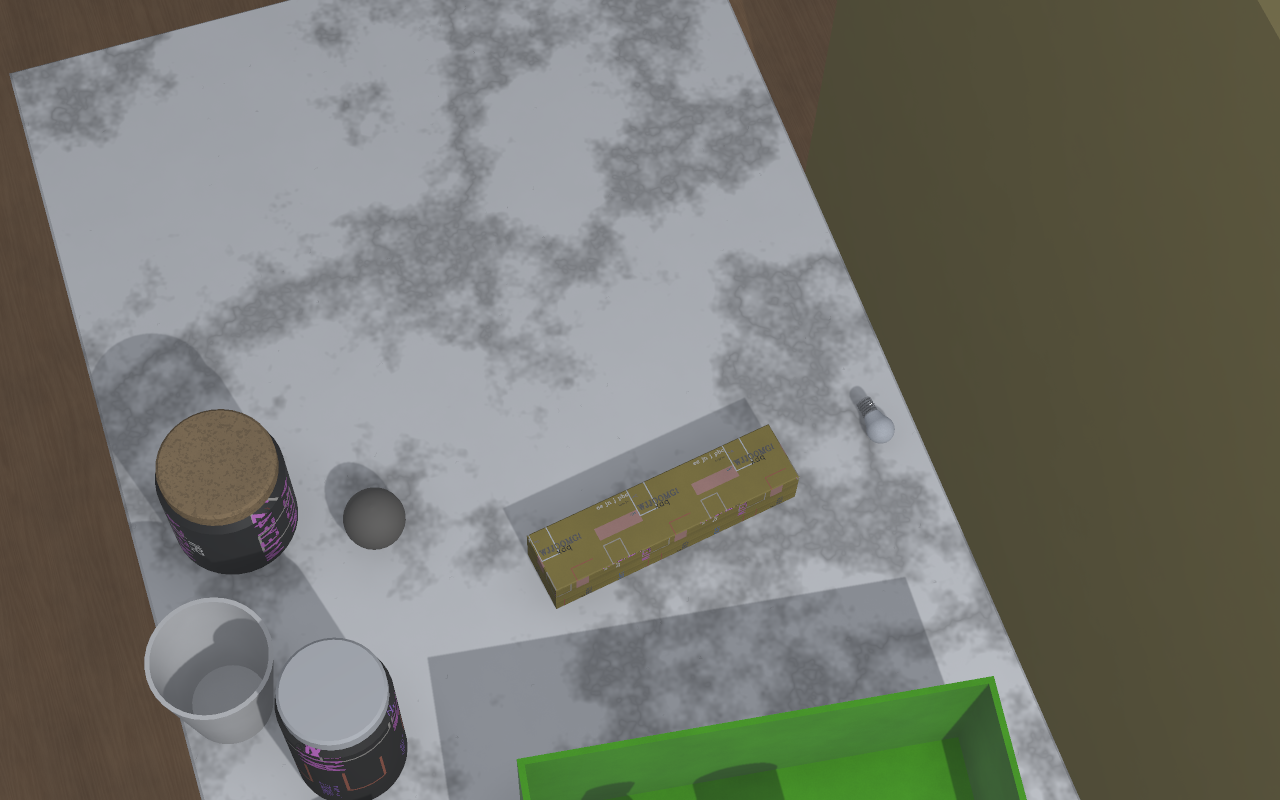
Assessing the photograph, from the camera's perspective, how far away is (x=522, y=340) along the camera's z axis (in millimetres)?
1550

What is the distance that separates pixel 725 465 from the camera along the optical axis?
1.472 metres

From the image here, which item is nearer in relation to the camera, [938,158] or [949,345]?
[938,158]

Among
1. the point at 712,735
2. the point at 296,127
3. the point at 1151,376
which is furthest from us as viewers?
the point at 296,127

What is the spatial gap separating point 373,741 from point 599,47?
2.023ft

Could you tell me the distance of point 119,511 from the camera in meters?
2.160

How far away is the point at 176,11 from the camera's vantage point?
95.34 inches

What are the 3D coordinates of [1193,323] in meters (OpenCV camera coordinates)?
(0.370, -0.051, 1.426)

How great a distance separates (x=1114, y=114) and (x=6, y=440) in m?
1.245

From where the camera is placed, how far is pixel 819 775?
1.415 m

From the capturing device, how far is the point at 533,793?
1357 millimetres

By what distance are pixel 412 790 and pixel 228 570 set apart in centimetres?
19.8

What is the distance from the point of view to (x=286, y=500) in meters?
1.428

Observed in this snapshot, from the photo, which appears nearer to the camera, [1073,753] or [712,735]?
[712,735]

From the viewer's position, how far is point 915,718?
1.365 metres

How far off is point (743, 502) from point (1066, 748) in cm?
63.8

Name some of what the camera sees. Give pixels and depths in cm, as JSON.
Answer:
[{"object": "box", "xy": [662, 516], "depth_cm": 145.4}, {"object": "jar", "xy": [341, 720], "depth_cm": 128.5}]

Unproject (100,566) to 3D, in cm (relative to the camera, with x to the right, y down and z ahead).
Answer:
(-54.0, 16.7, 213.4)
